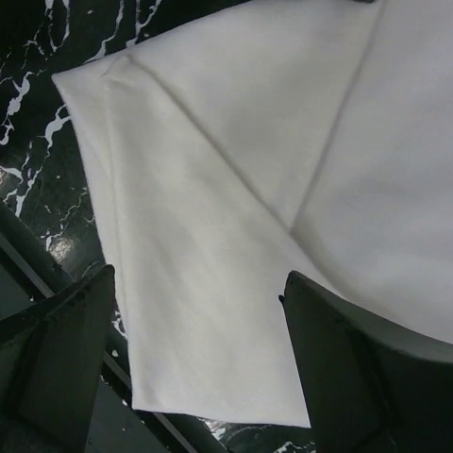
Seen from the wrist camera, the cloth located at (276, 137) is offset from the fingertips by 5 cm to the right.
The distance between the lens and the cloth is 21 cm.
